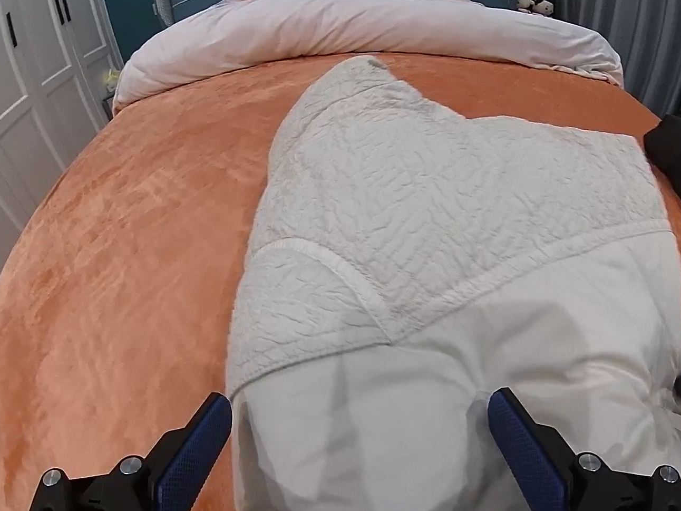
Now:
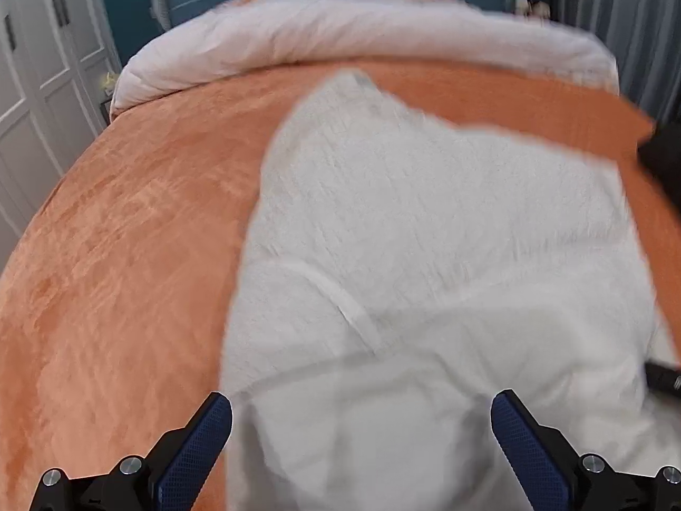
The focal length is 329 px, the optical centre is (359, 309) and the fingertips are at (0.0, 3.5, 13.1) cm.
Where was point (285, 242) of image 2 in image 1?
[296, 224]
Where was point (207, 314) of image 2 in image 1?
[214, 303]
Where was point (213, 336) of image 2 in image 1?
[220, 325]
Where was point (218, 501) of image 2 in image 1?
[224, 496]
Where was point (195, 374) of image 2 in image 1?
[200, 365]
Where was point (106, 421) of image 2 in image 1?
[107, 415]
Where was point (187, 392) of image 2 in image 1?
[191, 384]
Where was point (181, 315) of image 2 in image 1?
[186, 304]
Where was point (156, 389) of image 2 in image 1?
[159, 382]
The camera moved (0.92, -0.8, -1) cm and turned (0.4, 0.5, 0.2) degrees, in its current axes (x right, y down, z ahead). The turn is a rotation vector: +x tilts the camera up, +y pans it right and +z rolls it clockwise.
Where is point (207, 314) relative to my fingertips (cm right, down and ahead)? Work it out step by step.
Match in image 1: (214, 303)
Lens distortion: small
Without the rotation = (214, 303) rotated by (-0.4, -0.5, -0.2) degrees = (211, 306)
Disparity in y = 306 − 314 = -8 px, too small to triangulate
Depth ≈ 26.4 cm
Right of the camera ≈ -13.2 cm
Down from the camera ≈ 0.5 cm
From the fingertips = (right, down, depth) − fingertips = (-13.2, 0.5, 26.4) − (0.0, 3.5, 13.1) = (-13.2, -3.0, 13.3) cm
Would closing now pinch that exact spot? no
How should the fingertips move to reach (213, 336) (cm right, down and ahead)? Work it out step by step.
Match in image 1: (220, 325)
Lens distortion: small
Without the rotation = (220, 325) rotated by (-0.4, -0.5, -0.2) degrees = (217, 328)
Disparity in y = 328 − 336 = -8 px, too small to triangulate
Depth ≈ 25.1 cm
Right of the camera ≈ -12.0 cm
Down from the camera ≈ 2.2 cm
From the fingertips = (right, down, depth) − fingertips = (-12.0, 2.2, 25.1) − (0.0, 3.5, 13.1) = (-12.0, -1.3, 12.0) cm
Would closing now pinch that exact spot? no
